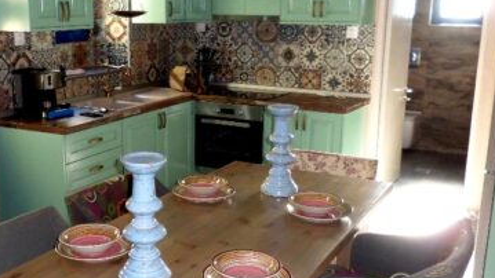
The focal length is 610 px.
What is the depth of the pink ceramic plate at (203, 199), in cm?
271.1
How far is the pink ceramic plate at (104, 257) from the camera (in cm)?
212.2
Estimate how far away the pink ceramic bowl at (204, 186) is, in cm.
278.7
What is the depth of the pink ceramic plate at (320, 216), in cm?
247.3
